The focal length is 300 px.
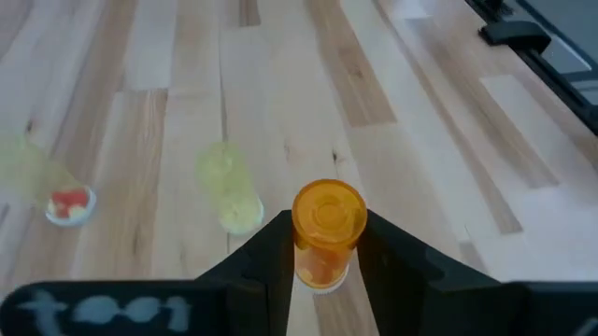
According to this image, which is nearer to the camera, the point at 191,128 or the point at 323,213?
the point at 323,213

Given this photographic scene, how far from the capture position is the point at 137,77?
262mm

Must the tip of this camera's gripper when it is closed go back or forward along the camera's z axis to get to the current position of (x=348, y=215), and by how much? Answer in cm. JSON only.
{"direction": "back", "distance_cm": 1.7}

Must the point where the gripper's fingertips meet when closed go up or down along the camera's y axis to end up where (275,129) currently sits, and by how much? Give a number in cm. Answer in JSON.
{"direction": "up", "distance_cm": 5.0}

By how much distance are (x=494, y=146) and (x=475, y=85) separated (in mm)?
67

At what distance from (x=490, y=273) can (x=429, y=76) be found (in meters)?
0.170

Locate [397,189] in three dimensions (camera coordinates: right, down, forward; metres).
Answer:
(0.063, 0.012, 0.199)

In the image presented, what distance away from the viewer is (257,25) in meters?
0.308

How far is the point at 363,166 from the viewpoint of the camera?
20.8 centimetres

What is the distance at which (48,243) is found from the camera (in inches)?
6.95

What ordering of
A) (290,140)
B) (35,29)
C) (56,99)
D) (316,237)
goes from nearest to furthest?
(316,237) → (290,140) → (56,99) → (35,29)

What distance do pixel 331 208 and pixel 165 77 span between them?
0.231 metres

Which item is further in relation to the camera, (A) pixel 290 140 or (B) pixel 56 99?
(B) pixel 56 99

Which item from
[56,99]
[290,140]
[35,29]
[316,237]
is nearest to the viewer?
[316,237]

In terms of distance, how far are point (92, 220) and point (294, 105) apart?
16.0 cm

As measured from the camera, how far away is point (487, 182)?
0.201 m

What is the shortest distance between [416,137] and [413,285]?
0.585 feet

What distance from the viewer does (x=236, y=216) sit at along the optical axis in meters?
0.165

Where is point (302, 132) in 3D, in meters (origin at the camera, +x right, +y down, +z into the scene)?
(0.001, -0.029, 0.226)

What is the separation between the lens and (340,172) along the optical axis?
20.6 centimetres

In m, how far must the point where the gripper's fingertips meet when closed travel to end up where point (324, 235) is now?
0.021

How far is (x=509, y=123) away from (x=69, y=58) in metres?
0.384

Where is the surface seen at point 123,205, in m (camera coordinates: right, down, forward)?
(-0.112, 0.022, 0.191)

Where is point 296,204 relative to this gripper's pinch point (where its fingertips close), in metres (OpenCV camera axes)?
(-0.011, -0.008, -0.016)

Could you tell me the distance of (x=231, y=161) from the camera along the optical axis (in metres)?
0.138

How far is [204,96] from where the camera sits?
0.815ft
